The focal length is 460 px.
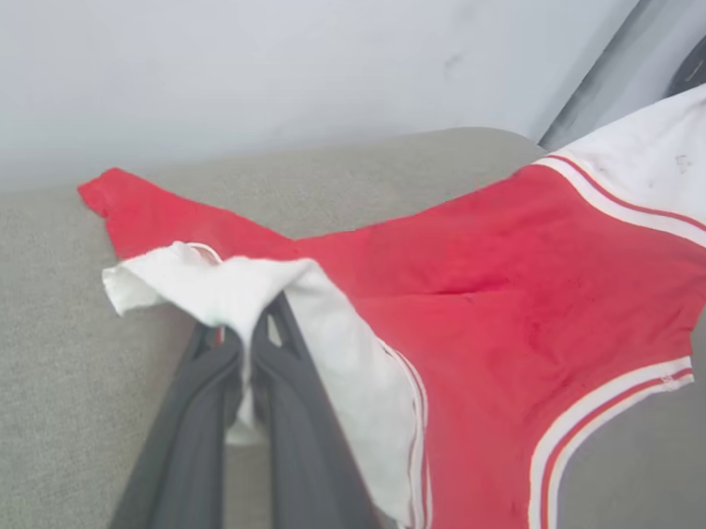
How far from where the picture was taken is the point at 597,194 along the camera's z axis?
0.34 meters

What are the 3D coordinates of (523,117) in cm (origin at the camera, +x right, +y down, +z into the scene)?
(40.2, -35.7, 118.3)

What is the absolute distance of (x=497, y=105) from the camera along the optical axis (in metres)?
1.08

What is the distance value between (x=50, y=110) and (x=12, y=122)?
47 mm

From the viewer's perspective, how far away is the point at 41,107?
0.49 m

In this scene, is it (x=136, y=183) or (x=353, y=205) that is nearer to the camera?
(x=136, y=183)

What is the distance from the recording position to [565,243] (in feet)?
1.12

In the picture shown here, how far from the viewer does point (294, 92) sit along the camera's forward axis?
2.327ft

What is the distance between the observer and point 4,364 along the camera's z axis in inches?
10.56

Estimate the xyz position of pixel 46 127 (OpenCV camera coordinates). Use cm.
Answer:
(-38.4, -17.4, 50.7)

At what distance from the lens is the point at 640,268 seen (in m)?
0.32

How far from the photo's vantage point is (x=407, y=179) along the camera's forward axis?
577 millimetres

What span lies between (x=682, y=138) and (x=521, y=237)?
0.12 m

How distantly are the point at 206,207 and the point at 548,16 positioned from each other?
33.50 inches

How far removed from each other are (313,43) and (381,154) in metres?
0.21

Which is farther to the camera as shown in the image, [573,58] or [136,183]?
[573,58]

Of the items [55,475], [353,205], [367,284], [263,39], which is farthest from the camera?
[263,39]

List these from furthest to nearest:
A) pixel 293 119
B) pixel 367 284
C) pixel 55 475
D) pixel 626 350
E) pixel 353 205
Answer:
1. pixel 293 119
2. pixel 353 205
3. pixel 367 284
4. pixel 626 350
5. pixel 55 475

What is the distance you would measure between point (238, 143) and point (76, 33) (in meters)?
0.29

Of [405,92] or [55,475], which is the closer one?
[55,475]

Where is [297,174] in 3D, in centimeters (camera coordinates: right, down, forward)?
(-6.5, -10.5, 52.4)

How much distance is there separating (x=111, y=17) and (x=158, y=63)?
80 millimetres

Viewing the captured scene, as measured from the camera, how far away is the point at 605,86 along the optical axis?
4.156 ft
